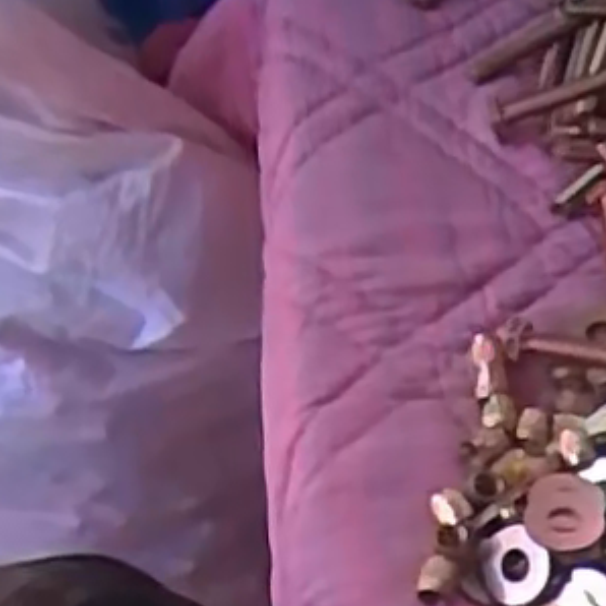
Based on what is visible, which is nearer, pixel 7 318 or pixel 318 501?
pixel 318 501

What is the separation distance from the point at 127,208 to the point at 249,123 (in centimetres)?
7.7

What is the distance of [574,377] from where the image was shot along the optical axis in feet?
1.422

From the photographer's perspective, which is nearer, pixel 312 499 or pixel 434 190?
pixel 312 499

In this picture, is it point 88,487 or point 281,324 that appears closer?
point 281,324

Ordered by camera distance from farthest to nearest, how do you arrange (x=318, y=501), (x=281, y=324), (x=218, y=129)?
(x=218, y=129)
(x=281, y=324)
(x=318, y=501)

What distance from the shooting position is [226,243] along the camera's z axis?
0.660 m

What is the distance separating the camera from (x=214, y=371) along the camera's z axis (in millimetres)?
688

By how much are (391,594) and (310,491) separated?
0.050 metres

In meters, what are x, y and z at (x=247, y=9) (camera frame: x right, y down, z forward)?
(-0.027, -0.144, 0.620)

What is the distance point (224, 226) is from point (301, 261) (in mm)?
188

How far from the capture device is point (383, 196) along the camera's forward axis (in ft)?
1.617

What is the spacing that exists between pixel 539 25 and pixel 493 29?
0.99 inches

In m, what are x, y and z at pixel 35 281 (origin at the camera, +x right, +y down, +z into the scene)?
(-0.145, -0.011, 0.687)

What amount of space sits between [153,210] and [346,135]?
159 mm

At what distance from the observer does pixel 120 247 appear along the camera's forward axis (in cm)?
64.0

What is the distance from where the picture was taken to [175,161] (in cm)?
62.1

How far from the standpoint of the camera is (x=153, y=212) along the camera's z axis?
64.2 cm

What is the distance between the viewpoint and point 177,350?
26.53 inches

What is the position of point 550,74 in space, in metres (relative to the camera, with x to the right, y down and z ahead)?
(0.110, -0.102, 0.551)

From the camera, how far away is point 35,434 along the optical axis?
69.1 centimetres

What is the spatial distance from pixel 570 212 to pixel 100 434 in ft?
1.023

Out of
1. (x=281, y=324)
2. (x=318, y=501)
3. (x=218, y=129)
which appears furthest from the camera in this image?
(x=218, y=129)
